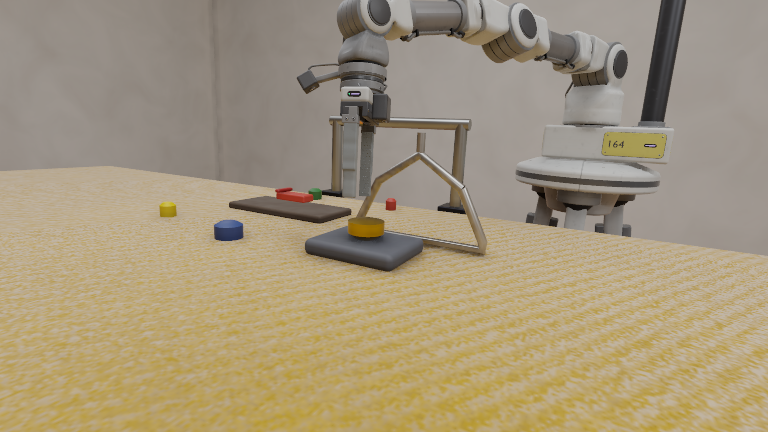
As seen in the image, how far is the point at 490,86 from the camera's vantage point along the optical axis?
293.9 centimetres

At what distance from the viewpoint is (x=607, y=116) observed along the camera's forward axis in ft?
3.08

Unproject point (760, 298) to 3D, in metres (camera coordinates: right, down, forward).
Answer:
(0.474, 0.104, 0.498)

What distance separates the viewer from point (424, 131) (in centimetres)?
323.9

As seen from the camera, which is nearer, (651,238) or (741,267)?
(741,267)

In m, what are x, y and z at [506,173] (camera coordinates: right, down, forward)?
(0.925, -0.321, 2.987)

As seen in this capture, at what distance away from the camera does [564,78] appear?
270.4 cm

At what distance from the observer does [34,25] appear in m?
2.87

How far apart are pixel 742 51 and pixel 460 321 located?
2907mm

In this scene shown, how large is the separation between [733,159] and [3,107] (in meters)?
4.80

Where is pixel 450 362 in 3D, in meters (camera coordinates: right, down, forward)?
(0.055, 0.121, 0.327)

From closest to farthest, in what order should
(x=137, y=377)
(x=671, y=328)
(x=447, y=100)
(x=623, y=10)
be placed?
(x=137, y=377), (x=671, y=328), (x=623, y=10), (x=447, y=100)

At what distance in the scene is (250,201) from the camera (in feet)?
2.98

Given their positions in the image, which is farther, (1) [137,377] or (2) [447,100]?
(2) [447,100]

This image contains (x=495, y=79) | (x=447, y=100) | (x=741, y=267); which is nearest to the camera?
(x=741, y=267)

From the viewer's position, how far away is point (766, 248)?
2.35m

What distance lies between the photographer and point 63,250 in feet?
1.84

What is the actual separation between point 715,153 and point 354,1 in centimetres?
276.7

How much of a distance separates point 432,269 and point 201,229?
0.43m

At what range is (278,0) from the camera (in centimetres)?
370.7

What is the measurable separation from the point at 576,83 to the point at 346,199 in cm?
65.9

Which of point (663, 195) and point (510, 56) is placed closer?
point (510, 56)

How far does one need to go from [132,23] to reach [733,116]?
4531mm
